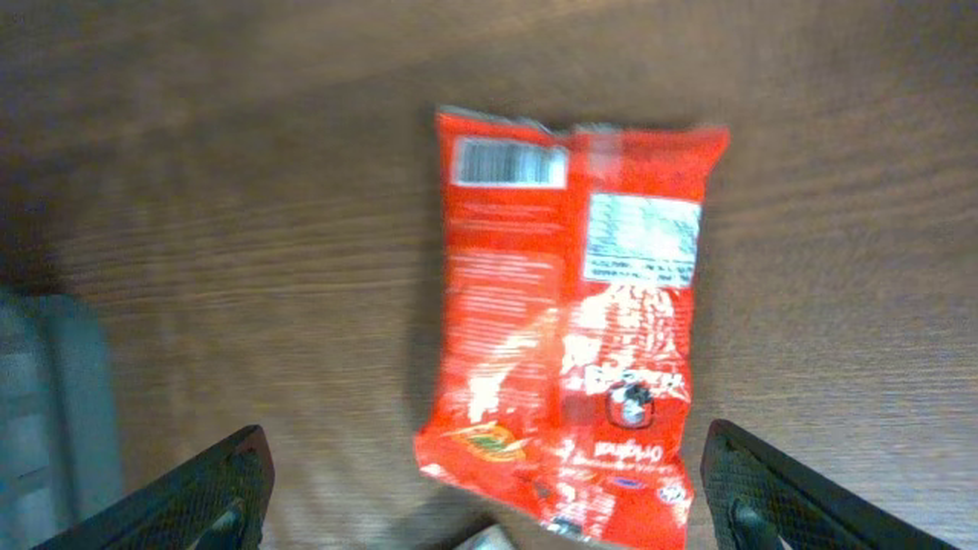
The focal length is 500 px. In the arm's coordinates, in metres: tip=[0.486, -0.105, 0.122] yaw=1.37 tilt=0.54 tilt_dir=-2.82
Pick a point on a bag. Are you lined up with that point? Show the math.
Bag: pixel (552, 434)
Going straight down, the gripper lands at: (556, 370)
Gap right in the picture ~ -0.001 m
Gap up in the picture ~ -0.024 m
Picture right, in the arm's axes = (cos(yaw), sin(yaw)) = (cos(1.37), sin(1.37)) = (0.199, 0.980)
Picture up, in the arm's axes = (-sin(yaw), cos(yaw)) = (-0.980, 0.199)
Move = gap right * picture right + gap up * picture up = -0.001 * (0.199, 0.980) + (-0.024) * (-0.980, 0.199) = (0.023, -0.006) m
New position = tip + move = (0.486, -0.105) + (0.023, -0.006) = (0.509, -0.111) m
Length of the move = sqrt(0.023**2 + (-0.006)**2) = 0.024 m
Lined up (within 0.02 m)? 0.024 >= 0.02, so no
